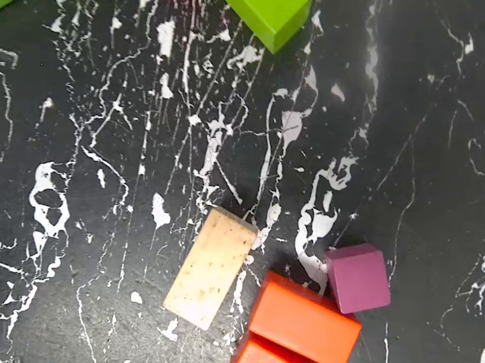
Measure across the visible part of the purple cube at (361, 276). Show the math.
True size ≈ 3.3 cm
Opposite edges: (329, 283), (386, 272)
Apparent size = √((386 - 329)² + (283 - 272)²) = 58 px
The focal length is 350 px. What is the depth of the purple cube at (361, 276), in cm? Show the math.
Distance = focal length × true size / apparent size = 350 × 3.3 / 58 = 19.9 cm
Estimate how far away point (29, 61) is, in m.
0.218
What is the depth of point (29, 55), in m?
0.218
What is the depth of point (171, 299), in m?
0.198
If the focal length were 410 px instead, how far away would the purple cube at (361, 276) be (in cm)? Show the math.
Distance = focal length × true size / apparent size = 410 × 3.3 / 58 = 23.3 cm
